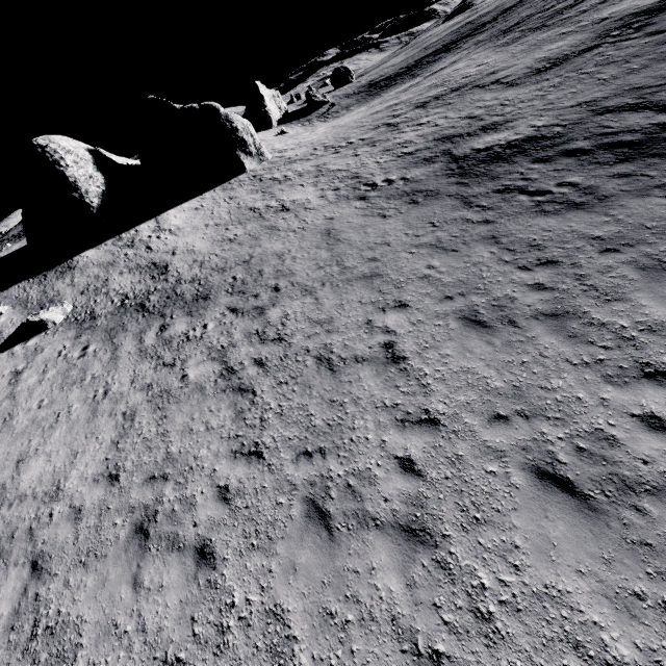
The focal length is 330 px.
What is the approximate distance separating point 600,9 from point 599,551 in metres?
37.4

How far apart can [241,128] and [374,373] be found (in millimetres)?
29502

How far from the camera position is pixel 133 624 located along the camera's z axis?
5977 mm

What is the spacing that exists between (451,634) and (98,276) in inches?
926

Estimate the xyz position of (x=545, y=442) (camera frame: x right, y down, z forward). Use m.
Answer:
(3.76, 1.94, 5.88)

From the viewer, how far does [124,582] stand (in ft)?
21.7

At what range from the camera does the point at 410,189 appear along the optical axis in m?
16.1

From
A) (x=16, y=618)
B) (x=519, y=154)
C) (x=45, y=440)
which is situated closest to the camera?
(x=16, y=618)

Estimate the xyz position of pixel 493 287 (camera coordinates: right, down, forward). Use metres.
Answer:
(4.45, -1.25, 9.23)

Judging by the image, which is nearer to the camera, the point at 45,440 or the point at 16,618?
the point at 16,618

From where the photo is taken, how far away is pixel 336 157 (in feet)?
81.4

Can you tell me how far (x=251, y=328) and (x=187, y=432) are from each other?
4233mm

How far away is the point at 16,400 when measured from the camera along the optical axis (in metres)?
12.8

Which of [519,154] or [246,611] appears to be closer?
[246,611]

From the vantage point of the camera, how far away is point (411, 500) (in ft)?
19.7

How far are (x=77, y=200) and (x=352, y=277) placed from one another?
886 inches

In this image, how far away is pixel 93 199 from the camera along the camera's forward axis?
2369 centimetres

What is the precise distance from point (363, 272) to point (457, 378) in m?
6.02

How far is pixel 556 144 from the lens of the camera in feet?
45.4

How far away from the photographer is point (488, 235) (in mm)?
11078

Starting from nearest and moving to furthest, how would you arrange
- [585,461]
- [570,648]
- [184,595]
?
[570,648], [585,461], [184,595]

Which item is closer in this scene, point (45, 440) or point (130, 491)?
point (130, 491)

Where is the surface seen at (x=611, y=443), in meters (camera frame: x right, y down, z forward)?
(4.60, 1.83, 5.50)
